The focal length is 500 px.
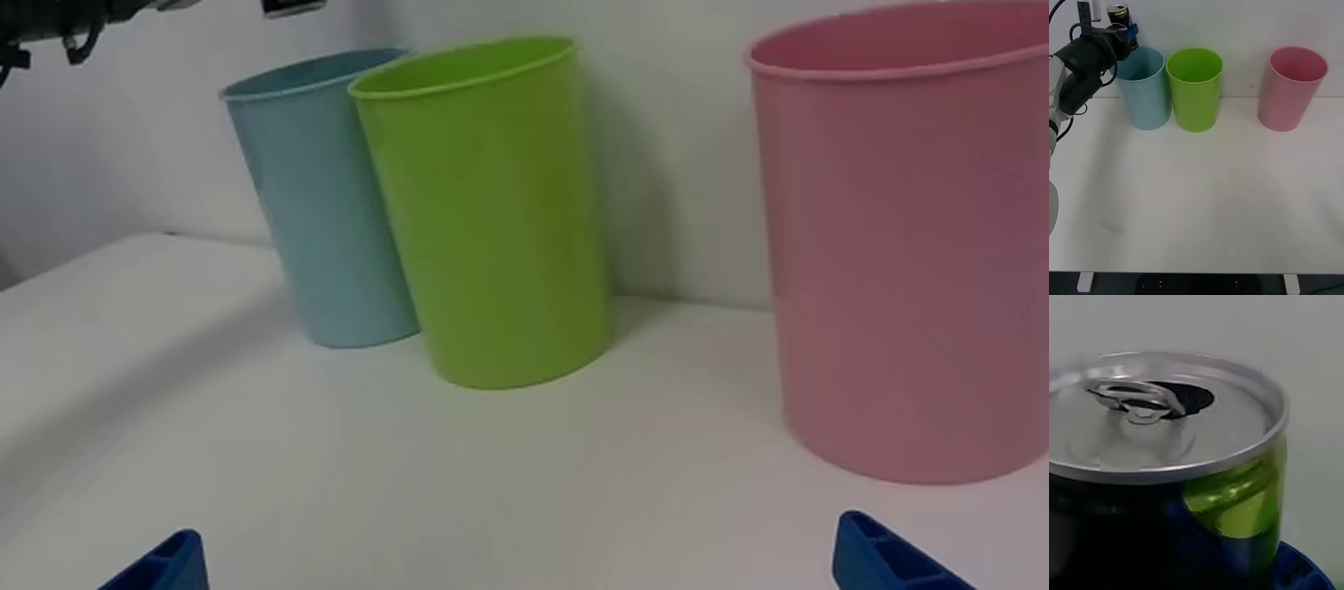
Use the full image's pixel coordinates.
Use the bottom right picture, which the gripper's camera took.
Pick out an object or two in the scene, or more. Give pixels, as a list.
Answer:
- can (1148, 555)

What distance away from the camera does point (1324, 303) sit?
0.19 meters

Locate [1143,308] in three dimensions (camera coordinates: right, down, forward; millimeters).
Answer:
(-18, -46, 168)

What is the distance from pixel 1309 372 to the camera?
0.680 feet

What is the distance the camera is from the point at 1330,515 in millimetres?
258

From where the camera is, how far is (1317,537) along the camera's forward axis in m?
0.26

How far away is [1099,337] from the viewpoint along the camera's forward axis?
0.17 metres

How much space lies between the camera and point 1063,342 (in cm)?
16.3

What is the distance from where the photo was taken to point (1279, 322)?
7.49 inches

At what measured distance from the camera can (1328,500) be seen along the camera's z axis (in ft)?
0.82
